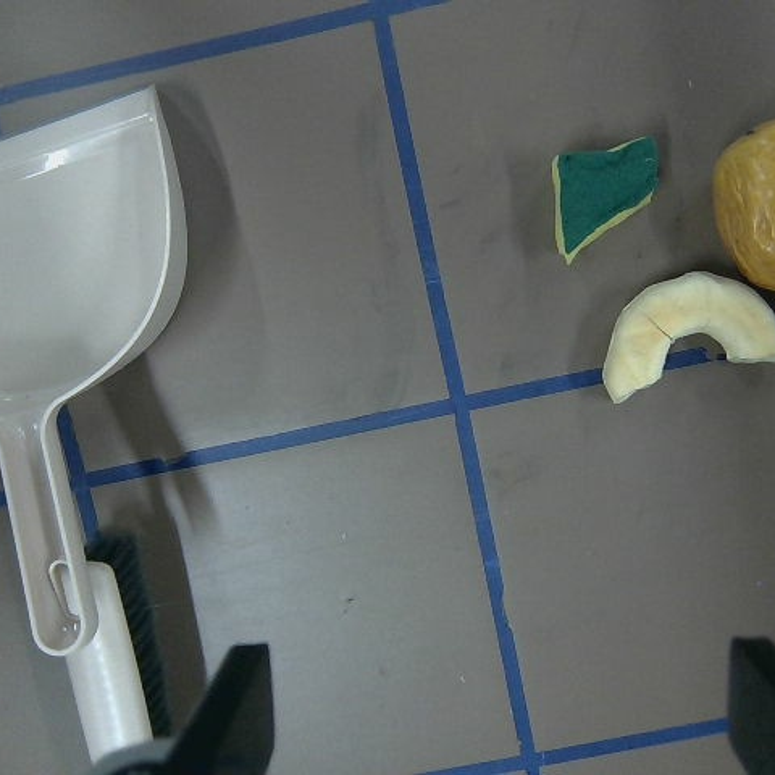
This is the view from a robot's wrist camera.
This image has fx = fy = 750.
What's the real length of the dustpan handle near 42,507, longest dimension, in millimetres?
About 127 millimetres, I think.

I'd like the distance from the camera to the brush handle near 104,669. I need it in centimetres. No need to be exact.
I'd estimate 42 centimetres.

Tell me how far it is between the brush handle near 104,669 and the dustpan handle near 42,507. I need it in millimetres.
~100 millimetres

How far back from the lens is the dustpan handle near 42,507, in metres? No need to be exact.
The dustpan handle near 42,507 sits about 0.40 metres away.

